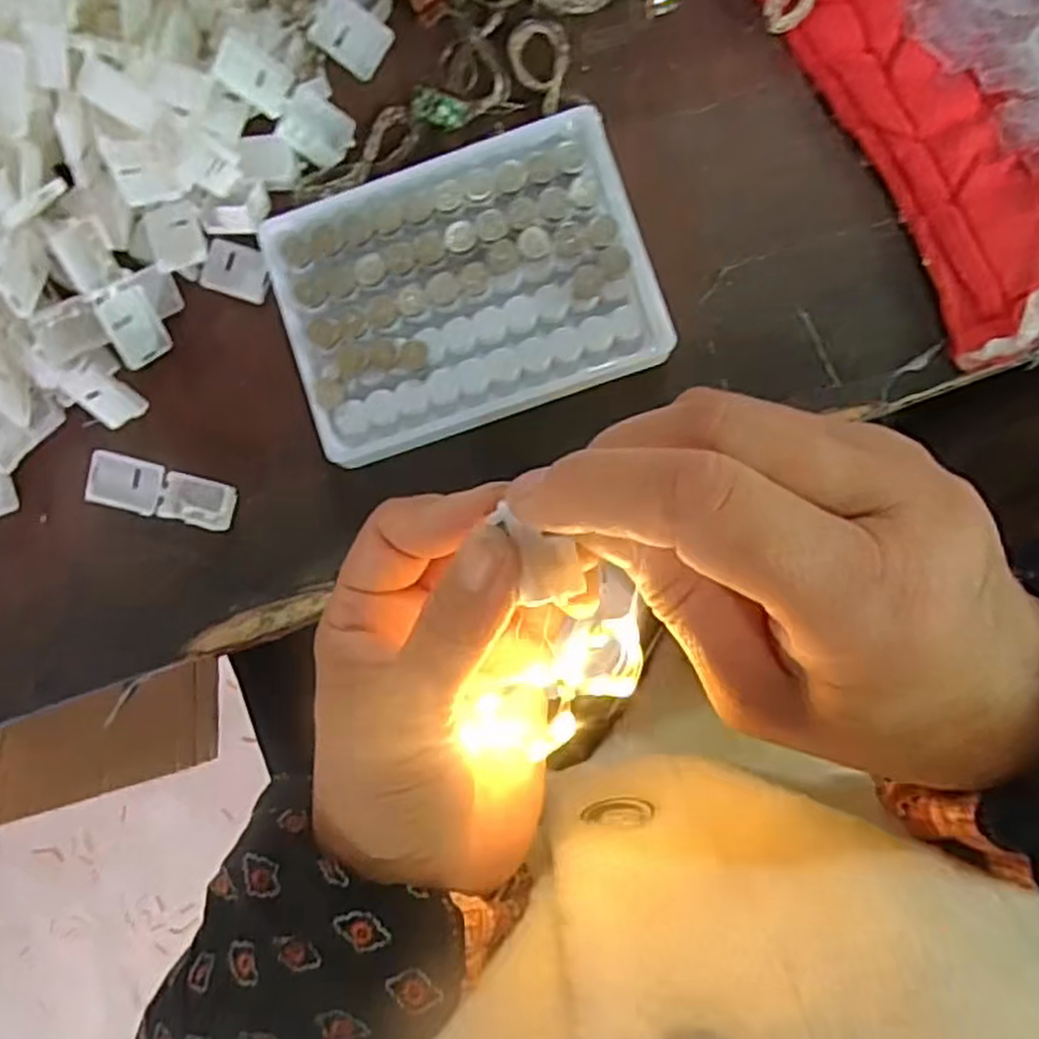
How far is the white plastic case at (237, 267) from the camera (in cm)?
31.0
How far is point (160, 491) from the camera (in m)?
0.30
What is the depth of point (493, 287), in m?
0.28
